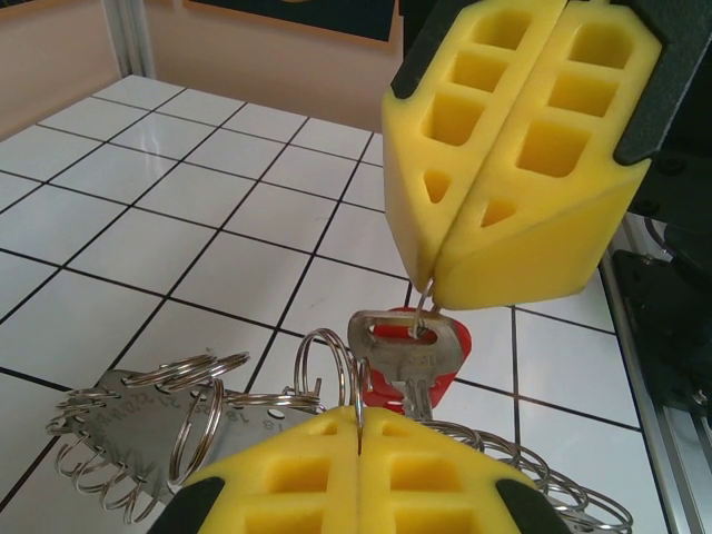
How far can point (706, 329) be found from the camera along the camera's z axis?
0.384 metres

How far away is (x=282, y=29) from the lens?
65.0cm

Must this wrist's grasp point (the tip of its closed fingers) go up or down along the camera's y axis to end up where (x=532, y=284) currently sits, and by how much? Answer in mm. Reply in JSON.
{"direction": "up", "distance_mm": 31}

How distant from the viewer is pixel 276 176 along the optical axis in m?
0.534

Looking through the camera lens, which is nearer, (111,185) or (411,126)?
(411,126)

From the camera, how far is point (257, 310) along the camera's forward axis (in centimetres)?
37.8

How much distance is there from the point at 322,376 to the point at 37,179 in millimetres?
385

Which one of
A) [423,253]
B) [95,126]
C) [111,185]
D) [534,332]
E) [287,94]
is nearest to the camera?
[423,253]

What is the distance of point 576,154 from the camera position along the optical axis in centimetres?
7.9

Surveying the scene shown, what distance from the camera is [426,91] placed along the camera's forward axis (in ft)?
0.287

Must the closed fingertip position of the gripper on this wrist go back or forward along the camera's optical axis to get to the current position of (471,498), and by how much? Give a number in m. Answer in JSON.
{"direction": "back", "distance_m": 0.034}

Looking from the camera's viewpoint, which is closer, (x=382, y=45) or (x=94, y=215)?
(x=94, y=215)

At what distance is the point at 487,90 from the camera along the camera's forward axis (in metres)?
0.090

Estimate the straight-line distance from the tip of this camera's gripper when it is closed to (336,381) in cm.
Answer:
24.9

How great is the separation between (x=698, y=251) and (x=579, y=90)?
0.358 meters

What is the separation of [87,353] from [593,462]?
0.382 m

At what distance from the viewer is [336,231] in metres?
0.470

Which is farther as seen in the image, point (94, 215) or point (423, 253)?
point (94, 215)

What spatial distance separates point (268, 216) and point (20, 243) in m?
0.229

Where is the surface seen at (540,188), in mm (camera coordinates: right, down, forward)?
(32, -14, 75)

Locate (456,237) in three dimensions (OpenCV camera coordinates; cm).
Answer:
(1.8, -0.5, 7.6)

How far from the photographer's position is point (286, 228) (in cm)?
46.3

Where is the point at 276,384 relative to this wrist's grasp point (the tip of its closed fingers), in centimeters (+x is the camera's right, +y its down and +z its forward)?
(-5.9, 5.2, 23.5)

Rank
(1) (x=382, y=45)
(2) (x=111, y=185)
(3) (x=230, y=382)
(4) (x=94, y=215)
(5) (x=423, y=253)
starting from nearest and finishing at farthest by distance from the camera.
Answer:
1. (5) (x=423, y=253)
2. (3) (x=230, y=382)
3. (4) (x=94, y=215)
4. (2) (x=111, y=185)
5. (1) (x=382, y=45)

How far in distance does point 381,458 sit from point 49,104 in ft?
2.363

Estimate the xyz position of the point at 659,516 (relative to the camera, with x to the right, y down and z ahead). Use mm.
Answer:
(205, 166, 294)

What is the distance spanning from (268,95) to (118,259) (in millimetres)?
425
